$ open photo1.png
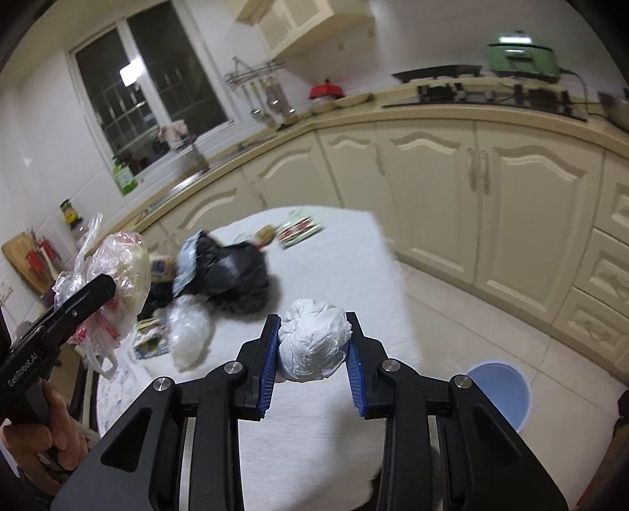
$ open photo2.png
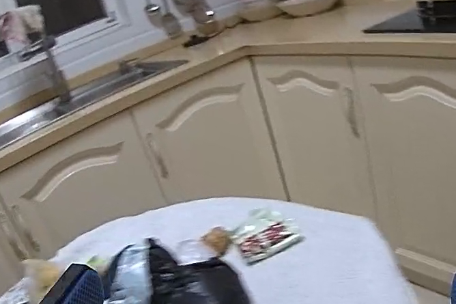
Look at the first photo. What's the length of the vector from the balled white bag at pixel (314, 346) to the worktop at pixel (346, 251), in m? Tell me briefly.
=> Looks like 0.226m.
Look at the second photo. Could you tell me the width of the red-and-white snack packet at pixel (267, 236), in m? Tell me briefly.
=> 0.070m or so.
